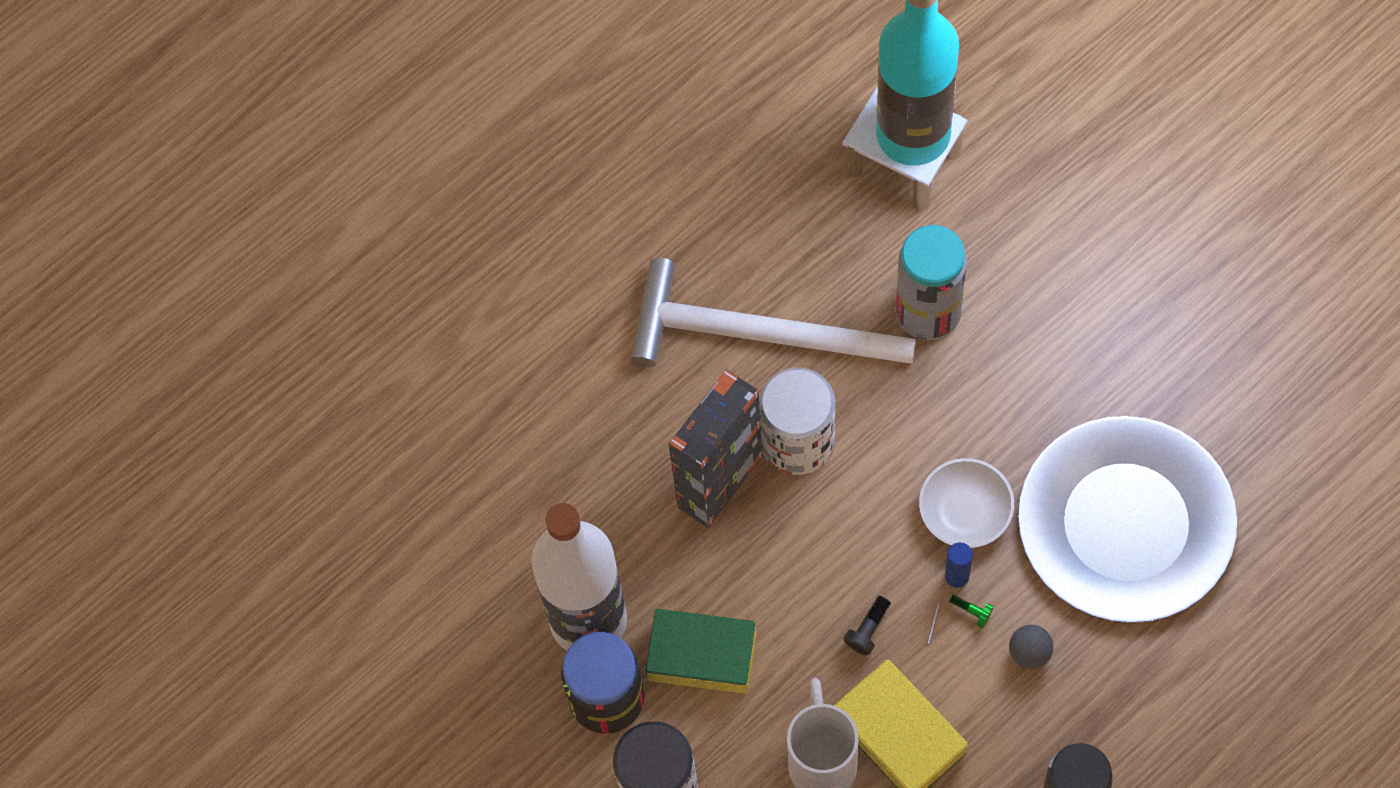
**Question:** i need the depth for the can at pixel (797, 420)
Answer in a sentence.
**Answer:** The distance from the camera to the can at pixel (797, 420) is 9.2 feet.

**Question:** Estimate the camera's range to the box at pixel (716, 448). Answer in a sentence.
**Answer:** The camera depth at the box at pixel (716, 448) is 9.0 feet.

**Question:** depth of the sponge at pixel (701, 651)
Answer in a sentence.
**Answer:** From where the picture was taken, the sponge at pixel (701, 651) is about 9.2 feet away.

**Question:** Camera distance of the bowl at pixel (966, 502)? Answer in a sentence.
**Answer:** From where the picture was taken, the bowl at pixel (966, 502) is about 9.5 feet away.

